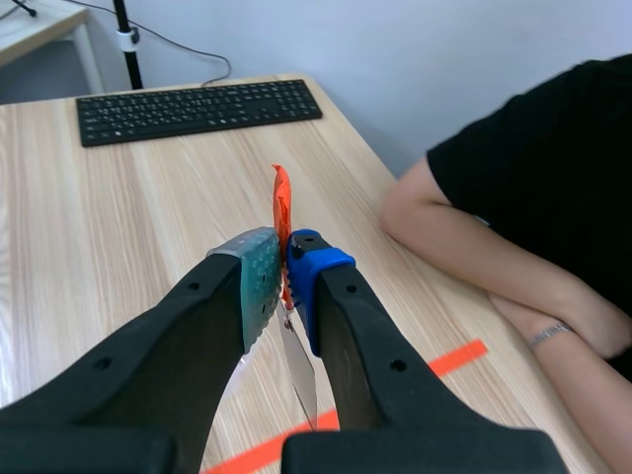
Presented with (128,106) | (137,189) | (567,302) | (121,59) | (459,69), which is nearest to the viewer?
(567,302)

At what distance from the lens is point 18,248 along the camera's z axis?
0.476 m

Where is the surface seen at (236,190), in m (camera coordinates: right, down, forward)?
(-0.132, -0.070, 0.597)

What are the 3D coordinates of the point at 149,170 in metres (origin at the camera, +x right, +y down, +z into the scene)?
(-0.266, -0.100, 0.593)

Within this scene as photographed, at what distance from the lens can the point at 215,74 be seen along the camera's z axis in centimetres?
90.3

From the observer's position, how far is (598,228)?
444 mm

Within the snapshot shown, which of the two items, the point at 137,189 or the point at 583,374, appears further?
the point at 137,189

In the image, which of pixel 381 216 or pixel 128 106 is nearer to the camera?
pixel 381 216

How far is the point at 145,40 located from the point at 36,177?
49.5cm

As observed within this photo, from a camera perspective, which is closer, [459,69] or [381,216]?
[381,216]

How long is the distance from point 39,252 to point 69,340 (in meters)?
0.135

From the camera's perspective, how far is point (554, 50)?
0.679m

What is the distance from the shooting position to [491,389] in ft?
1.503

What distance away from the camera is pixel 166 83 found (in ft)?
3.112

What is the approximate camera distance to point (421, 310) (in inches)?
20.20

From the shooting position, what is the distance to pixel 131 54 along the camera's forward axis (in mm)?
723

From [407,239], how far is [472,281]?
0.346 ft

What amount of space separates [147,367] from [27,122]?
73.7 centimetres

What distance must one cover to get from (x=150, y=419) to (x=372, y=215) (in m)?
0.556

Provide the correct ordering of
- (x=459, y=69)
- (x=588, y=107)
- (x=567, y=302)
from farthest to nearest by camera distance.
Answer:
(x=459, y=69) > (x=567, y=302) > (x=588, y=107)

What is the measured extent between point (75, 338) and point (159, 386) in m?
0.435

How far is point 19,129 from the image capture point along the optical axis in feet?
1.976

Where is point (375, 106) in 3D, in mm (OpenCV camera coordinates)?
(119, -286, 855)
